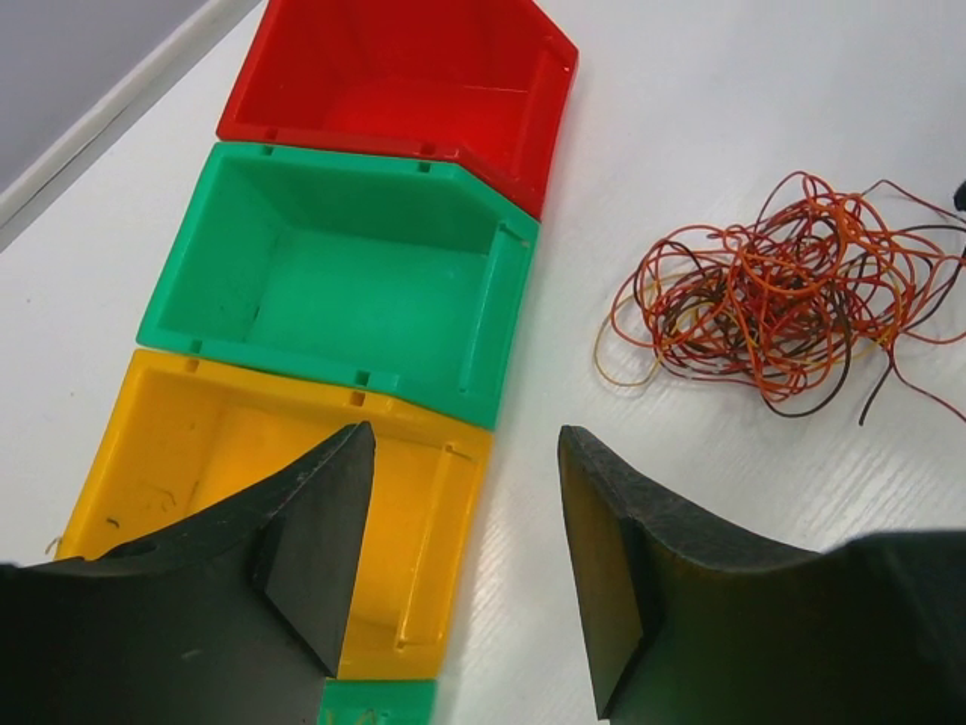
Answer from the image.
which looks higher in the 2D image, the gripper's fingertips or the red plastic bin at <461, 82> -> the red plastic bin at <461, 82>
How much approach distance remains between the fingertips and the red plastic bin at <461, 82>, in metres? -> about 0.321 metres
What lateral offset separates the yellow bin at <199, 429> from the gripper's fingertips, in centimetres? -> 15.7 centimetres left
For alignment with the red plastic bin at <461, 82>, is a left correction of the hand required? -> yep
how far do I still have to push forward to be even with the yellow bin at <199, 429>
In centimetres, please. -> about 10.3 centimetres
